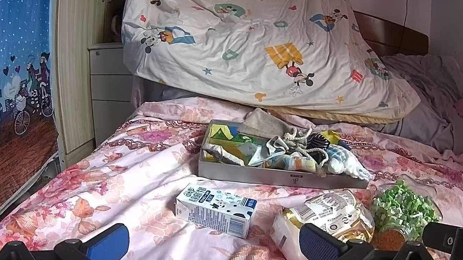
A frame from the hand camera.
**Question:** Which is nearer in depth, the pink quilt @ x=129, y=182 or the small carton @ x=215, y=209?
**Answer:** small carton

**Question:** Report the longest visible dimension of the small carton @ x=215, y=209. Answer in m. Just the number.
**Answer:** 0.111

